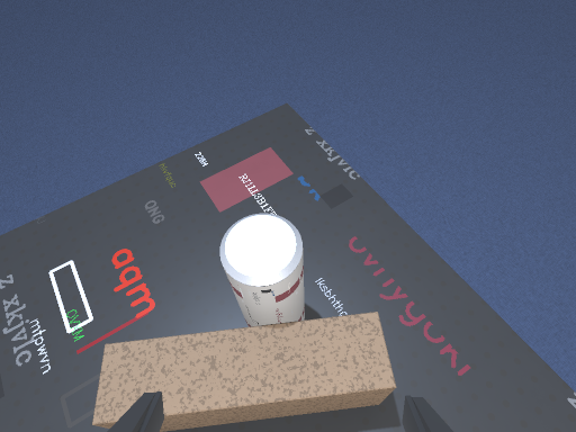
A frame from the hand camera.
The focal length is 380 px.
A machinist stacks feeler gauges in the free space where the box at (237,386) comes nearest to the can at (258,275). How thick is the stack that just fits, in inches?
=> 0.2
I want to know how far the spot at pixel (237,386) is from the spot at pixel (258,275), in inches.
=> 3.1
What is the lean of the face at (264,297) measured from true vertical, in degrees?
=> 0
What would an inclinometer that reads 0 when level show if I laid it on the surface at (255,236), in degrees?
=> 0
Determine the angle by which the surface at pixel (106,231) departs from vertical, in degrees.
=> 90
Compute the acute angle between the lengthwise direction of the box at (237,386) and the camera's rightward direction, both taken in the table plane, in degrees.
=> 6
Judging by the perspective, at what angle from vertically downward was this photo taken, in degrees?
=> 34
